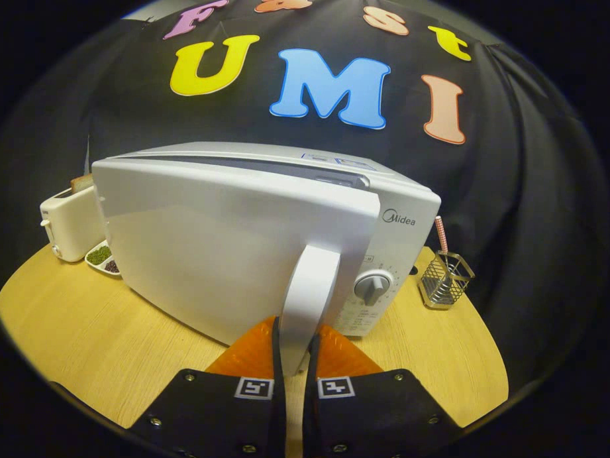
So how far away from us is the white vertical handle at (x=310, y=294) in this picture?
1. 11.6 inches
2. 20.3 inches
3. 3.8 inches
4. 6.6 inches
3
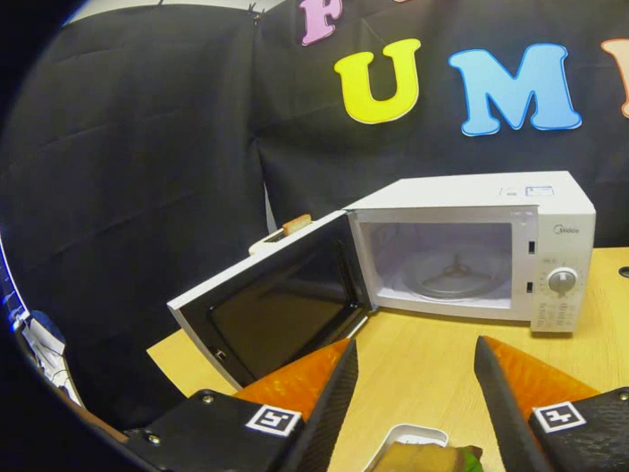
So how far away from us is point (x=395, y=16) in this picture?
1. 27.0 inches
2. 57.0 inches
1
